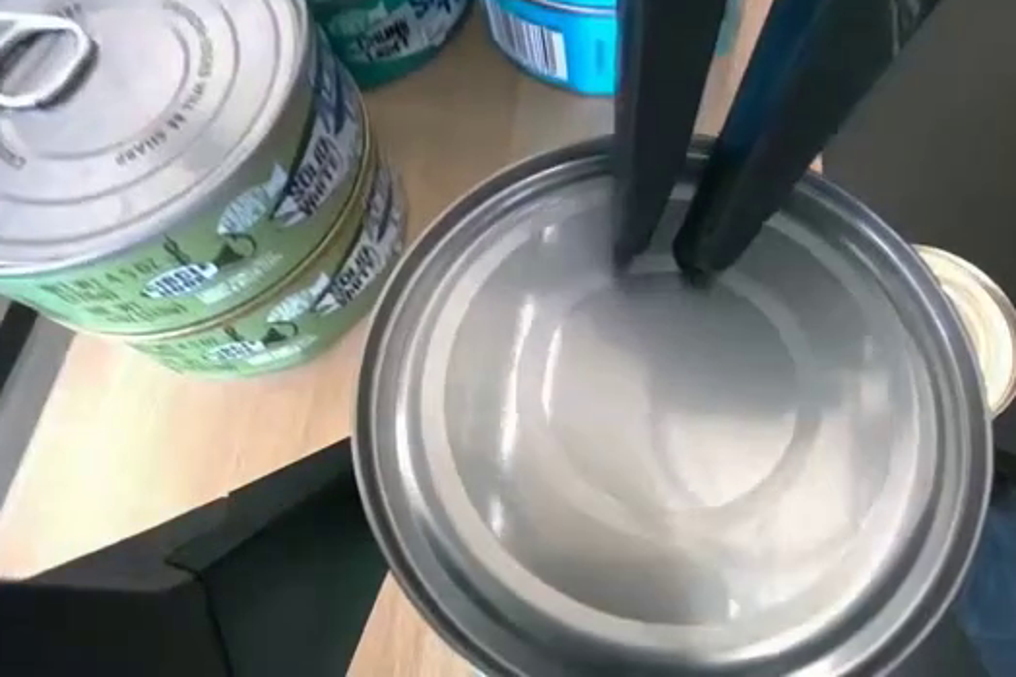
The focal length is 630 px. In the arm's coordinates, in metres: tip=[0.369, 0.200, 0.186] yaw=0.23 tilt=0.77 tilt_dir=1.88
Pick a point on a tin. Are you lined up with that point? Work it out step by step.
Tin: at (671, 406)
Going straight down, the gripper lands at: (656, 444)
Offset right in the picture ≈ 0.003 m
Offset up in the picture ≈ 0.002 m
Picture right, in the arm's axes = (cos(yaw), sin(yaw)) = (cos(0.23), sin(0.23)) = (0.974, 0.228)
Picture up, in the arm's axes = (-sin(yaw), cos(yaw)) = (-0.228, 0.974)
Move = offset right × picture right + offset up × picture up = 0.003 × (0.974, 0.228) + 0.002 × (-0.228, 0.974) = (0.002, 0.003) m
New position = tip + move = (0.369, 0.200) + (0.002, 0.003) = (0.371, 0.203) m
Distance to move = √(0.002² + 0.003²) = 0.004 m
Lined up (within 0.02 m)? 0.004 < 0.02, so yes
